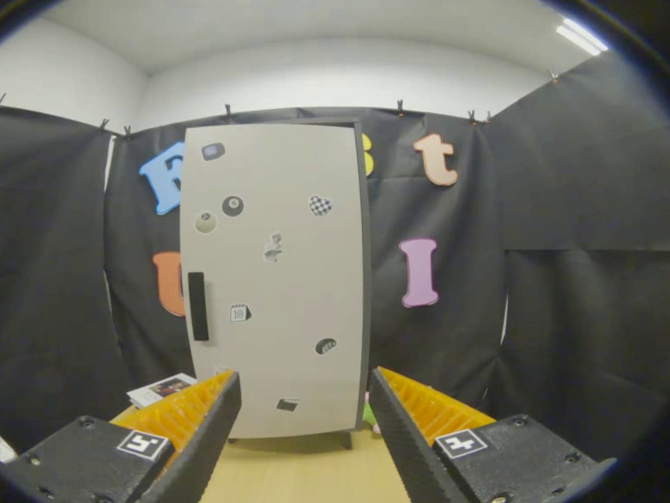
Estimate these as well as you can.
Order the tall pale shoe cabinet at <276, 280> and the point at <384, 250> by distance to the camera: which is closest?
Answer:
That's the tall pale shoe cabinet at <276, 280>.
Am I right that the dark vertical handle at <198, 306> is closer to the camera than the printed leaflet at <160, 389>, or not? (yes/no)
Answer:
Yes.
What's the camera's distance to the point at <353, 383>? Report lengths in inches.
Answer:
It's roughly 22.3 in from the lens.
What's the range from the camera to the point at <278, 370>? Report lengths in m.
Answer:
About 0.517 m.
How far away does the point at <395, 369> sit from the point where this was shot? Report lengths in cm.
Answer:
114.3 cm.
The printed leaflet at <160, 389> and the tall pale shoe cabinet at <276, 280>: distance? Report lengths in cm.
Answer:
Around 67.5 cm, point to point.
